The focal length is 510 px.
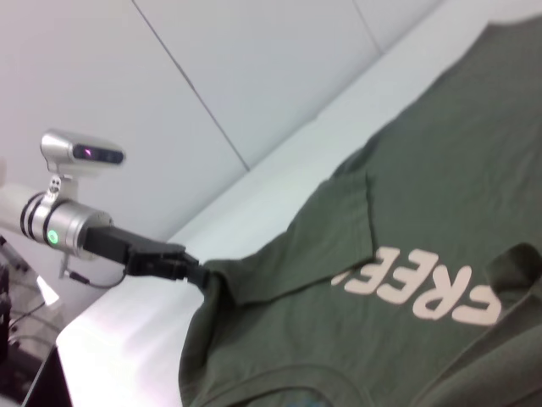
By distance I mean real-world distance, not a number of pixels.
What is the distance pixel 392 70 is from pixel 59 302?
0.727 metres

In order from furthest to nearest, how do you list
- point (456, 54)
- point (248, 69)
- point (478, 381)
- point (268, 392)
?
point (248, 69) > point (456, 54) > point (268, 392) > point (478, 381)

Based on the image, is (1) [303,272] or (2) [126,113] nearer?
(1) [303,272]

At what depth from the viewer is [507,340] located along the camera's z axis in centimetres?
31.1

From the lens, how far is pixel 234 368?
451mm

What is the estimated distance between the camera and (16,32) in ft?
2.598

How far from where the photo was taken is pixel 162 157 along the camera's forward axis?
3.009 feet

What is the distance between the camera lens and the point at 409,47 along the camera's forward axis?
103.0 cm

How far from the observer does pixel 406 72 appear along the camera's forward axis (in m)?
0.898

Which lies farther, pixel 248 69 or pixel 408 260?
pixel 248 69

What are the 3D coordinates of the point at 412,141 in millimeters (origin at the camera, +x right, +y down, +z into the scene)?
(172, -82, 649)

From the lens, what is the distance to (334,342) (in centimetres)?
40.8

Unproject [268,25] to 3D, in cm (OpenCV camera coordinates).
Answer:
(-1.5, -34.3, 97.8)

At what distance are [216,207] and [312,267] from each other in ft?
1.322

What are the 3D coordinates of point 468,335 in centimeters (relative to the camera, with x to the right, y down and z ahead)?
(12.5, 8.4, 33.7)

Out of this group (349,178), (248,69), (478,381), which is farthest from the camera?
(248,69)

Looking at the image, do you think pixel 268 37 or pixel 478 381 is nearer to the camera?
pixel 478 381

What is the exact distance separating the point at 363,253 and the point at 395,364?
0.501ft

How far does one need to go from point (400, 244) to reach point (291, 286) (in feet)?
0.388

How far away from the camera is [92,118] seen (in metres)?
0.858

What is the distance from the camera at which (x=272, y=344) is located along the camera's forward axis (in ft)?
1.486

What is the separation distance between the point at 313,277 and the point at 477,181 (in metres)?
0.179

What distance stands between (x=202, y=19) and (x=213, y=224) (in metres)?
0.373
